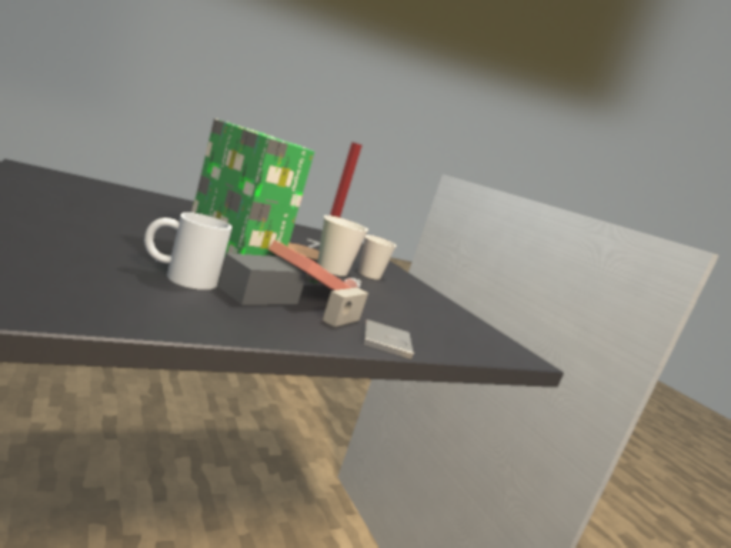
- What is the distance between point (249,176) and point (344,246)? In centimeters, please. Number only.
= 27
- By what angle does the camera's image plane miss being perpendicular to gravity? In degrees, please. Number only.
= 77
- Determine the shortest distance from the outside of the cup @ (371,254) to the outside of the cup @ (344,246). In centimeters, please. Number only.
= 2
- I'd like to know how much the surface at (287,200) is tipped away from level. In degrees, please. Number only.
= 90
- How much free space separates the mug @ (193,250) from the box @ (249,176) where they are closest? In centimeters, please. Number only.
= 3
